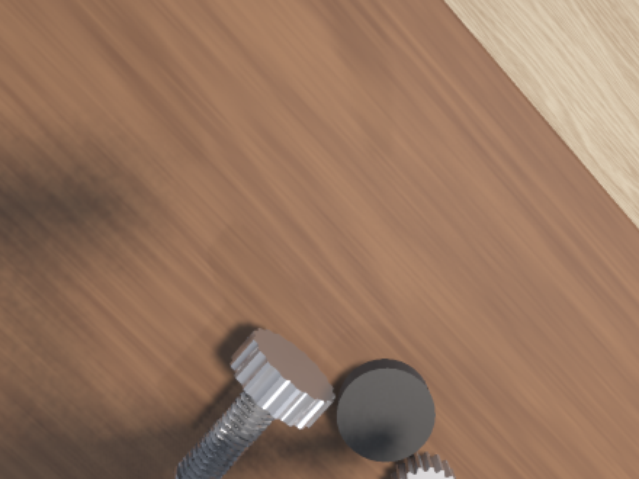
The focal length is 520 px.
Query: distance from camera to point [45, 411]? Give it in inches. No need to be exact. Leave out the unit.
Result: 11
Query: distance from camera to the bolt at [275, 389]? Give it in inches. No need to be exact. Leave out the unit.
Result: 8
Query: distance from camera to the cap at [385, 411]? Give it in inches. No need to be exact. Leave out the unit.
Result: 10
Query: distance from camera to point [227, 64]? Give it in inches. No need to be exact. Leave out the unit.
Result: 10
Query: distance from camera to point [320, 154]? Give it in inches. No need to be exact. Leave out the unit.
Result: 10
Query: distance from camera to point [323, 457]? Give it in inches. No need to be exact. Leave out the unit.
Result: 10
